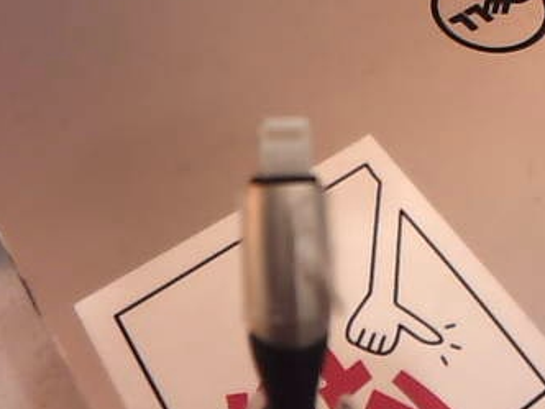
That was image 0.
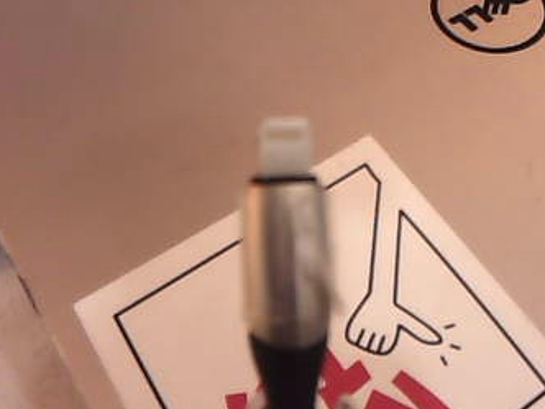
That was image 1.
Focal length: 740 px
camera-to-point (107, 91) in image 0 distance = 23.4 centimetres
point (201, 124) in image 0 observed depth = 22.4 centimetres
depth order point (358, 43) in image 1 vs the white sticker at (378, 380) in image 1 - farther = Point (358, 43) in image 1
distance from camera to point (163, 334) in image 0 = 19.2 centimetres
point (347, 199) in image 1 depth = 20.5 centimetres
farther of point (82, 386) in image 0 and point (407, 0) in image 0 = Point (407, 0) in image 0
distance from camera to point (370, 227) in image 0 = 20.0 centimetres
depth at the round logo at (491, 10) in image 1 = 23.7 centimetres
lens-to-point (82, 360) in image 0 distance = 19.1 centimetres
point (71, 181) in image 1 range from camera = 21.8 centimetres
